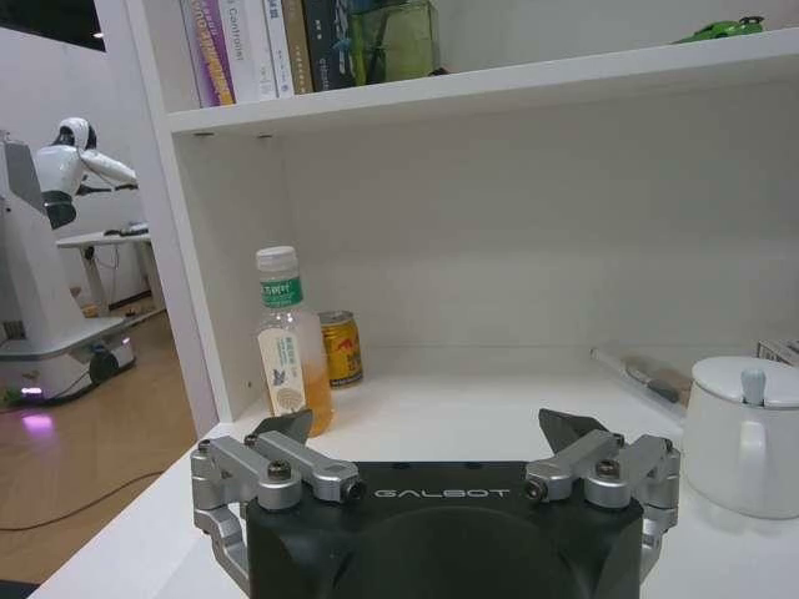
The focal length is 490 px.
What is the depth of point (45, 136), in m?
3.529
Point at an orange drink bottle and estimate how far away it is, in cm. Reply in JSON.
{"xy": [286, 343], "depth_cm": 49.6}
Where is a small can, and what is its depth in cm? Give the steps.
Position in the image: (338, 348)
Endpoints: (336, 311), (348, 385)
Span in pixels = √((348 - 336)² + (385 - 311)²) = 75 px
Real span ≈ 9.6 cm
Distance = focal length × real span / span in pixels = 490 × 9.6 / 75 = 62.7 cm
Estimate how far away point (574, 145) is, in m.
0.621
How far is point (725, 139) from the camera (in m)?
0.582
